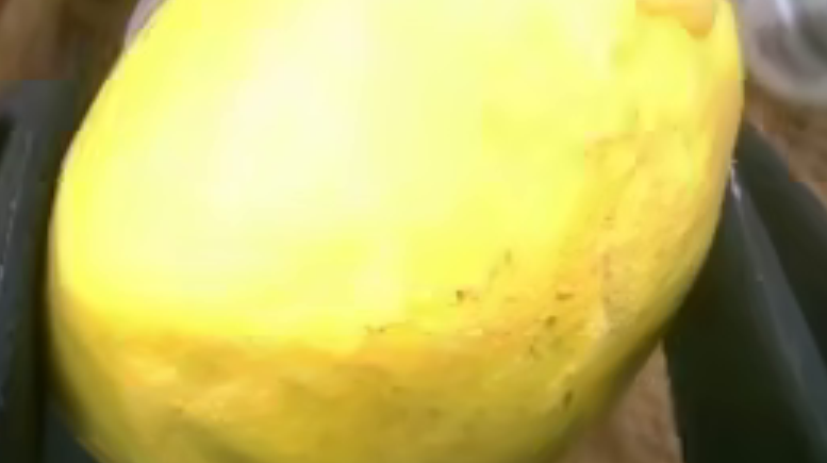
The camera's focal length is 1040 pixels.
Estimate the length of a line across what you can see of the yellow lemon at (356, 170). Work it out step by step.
Real size ≈ 5.7 cm
Endpoints: (150, 19), (631, 373)
Size in pixels = √((631 − 150)² + (373 − 19)²) = 597 px
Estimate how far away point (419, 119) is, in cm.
8.6
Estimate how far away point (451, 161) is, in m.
0.086
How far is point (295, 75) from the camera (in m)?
0.090
